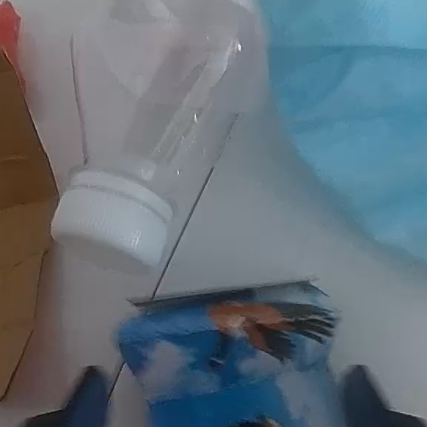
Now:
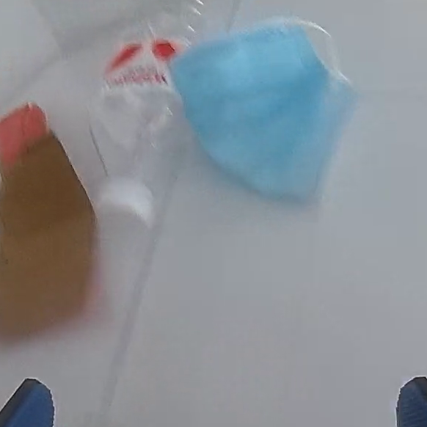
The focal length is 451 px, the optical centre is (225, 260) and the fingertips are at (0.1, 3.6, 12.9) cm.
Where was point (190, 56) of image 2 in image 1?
out of view
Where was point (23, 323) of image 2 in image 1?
out of view
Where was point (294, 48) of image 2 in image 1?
out of view
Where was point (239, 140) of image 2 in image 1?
[365, 138]
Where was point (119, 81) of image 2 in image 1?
out of view
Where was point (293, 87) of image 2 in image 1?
out of view
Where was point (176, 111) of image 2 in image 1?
[251, 49]
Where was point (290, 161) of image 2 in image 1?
out of view
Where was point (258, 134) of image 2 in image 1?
[405, 138]
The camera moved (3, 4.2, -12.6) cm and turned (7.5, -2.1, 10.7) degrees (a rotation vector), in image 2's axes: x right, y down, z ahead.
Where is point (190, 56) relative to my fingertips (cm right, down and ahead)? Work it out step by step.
Same point in image 1: out of view, so can't triangulate
Estimated depth ≈ 24.4 cm
Right of the camera ≈ -2.0 cm
Down from the camera ≈ -11.9 cm
From the fingertips = (right, down, depth) − fingertips = (-2.0, -11.9, 24.4) − (0.1, 3.6, 12.9) = (-2.1, -15.5, 11.5) cm
Between the fingers? no
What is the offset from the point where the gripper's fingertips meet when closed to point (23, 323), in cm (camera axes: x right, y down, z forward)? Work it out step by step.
Same point in image 1: out of view, so can't triangulate
Estimated depth ≈ 25.7 cm
Right of the camera ≈ -12.5 cm
Down from the camera ≈ 3.9 cm
From the fingertips = (right, down, depth) − fingertips = (-12.5, 3.9, 25.7) − (0.1, 3.6, 12.9) = (-12.6, 0.3, 12.8) cm
Between the fingers? no
